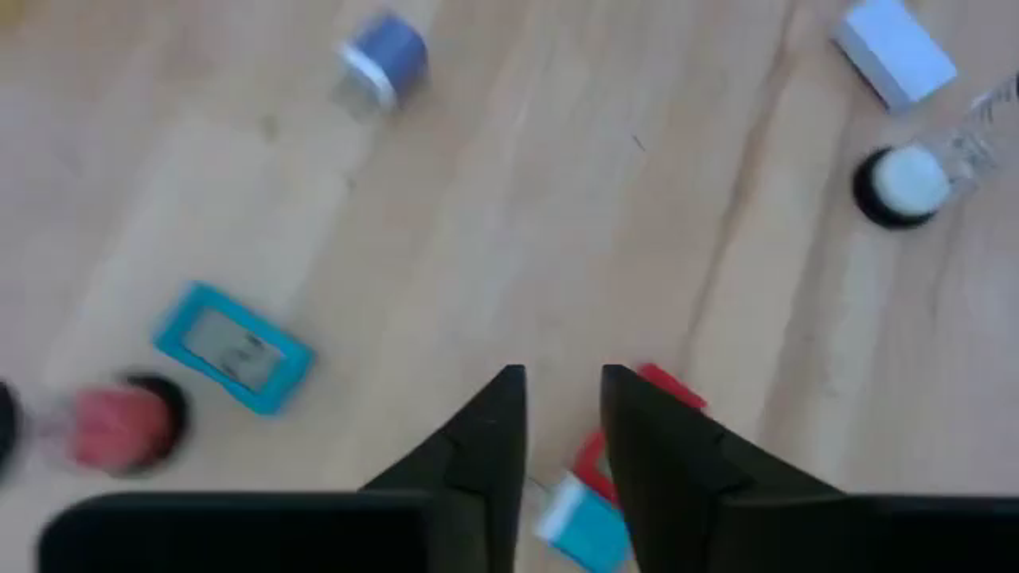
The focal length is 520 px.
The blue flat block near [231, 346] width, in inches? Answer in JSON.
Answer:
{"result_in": 1.3}
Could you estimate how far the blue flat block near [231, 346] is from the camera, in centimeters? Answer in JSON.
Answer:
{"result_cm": 23.1}
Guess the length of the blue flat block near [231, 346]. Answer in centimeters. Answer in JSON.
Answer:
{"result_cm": 6.5}
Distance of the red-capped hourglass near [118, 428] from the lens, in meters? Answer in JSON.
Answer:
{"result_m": 0.206}
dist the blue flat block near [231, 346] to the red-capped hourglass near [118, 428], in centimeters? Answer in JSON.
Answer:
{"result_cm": 5.1}
